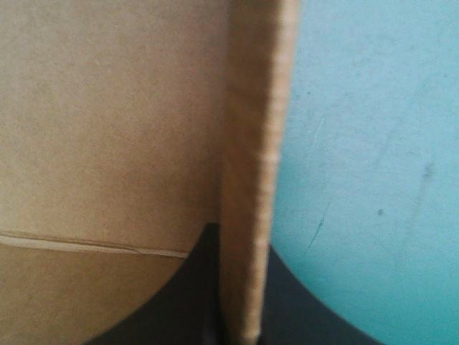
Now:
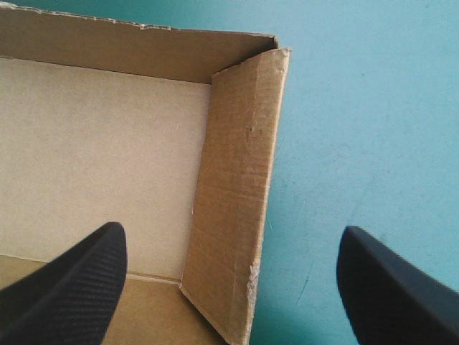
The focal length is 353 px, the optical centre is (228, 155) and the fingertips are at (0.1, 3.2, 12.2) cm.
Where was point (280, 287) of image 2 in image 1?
[285, 233]
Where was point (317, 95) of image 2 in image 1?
out of view
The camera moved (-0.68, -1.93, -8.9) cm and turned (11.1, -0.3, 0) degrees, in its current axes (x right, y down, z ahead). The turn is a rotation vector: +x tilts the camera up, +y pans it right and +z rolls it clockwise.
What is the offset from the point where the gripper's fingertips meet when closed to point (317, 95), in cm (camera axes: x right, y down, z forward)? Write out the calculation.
In image 1: out of view, so can't triangulate
Estimated depth ≈ 31.5 cm
Right of the camera = (x − centre x) × depth / focal length = (317 − 228) × 31.5 / 353 = 7.9 cm
Down from the camera = (y − centre y) × depth / focal length = (95 − 155) × 31.5 / 353 = -5.4 cm
Offset = (right, down, depth) − fingertips = (7.9, -5.4, 31.5) − (0.1, 3.2, 12.2) = (7.8, -8.6, 19.3) cm
If I closed now, would that point be between the fingertips? no
